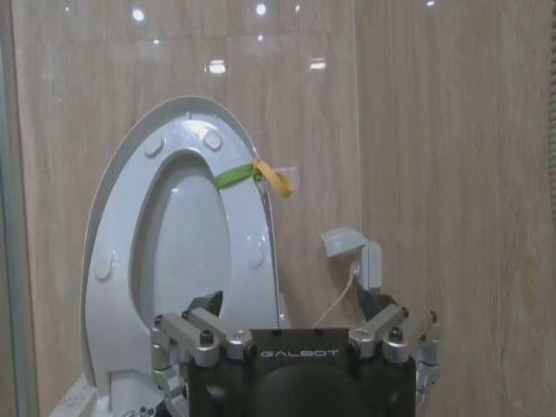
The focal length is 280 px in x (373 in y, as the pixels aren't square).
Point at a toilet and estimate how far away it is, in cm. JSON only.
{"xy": [170, 239], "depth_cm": 62.5}
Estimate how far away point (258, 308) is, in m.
0.535
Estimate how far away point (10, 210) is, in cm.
83.9
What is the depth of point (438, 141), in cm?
49.3
